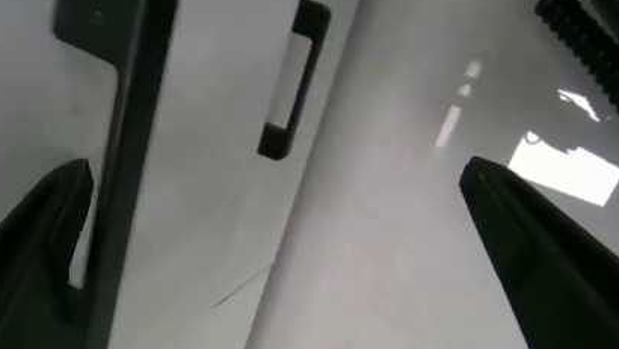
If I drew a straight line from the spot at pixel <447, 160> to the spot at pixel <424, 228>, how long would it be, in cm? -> about 6.6 centimetres
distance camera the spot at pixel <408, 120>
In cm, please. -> about 46.8 centimetres
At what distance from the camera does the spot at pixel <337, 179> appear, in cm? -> about 49.7 centimetres
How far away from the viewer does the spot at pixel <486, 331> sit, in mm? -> about 471 millimetres
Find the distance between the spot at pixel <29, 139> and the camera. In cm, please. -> about 13.4 centimetres
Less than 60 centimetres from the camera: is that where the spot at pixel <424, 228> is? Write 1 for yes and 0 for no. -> 1
